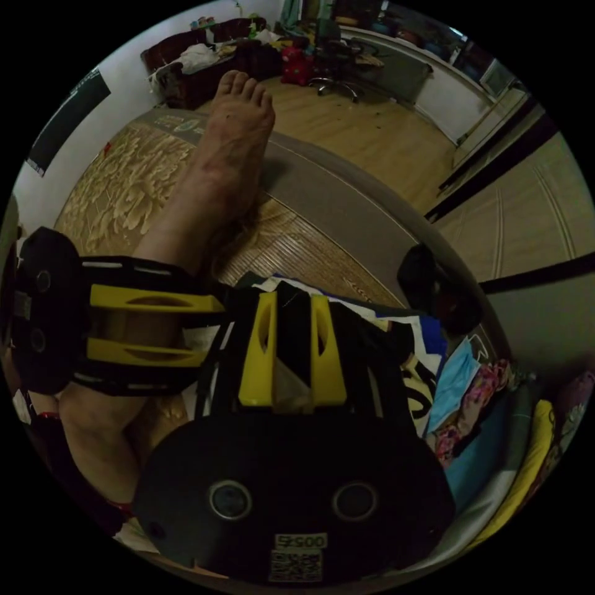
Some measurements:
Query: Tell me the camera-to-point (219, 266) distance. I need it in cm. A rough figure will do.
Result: 24 centimetres
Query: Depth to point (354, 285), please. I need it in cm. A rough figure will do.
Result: 24 centimetres
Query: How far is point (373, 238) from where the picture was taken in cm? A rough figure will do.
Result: 25 centimetres
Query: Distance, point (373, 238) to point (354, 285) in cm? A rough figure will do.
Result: 9 centimetres
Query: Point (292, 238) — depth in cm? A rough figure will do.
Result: 25 centimetres
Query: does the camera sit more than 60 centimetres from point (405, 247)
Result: no
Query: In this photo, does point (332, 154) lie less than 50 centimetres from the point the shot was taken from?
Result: yes
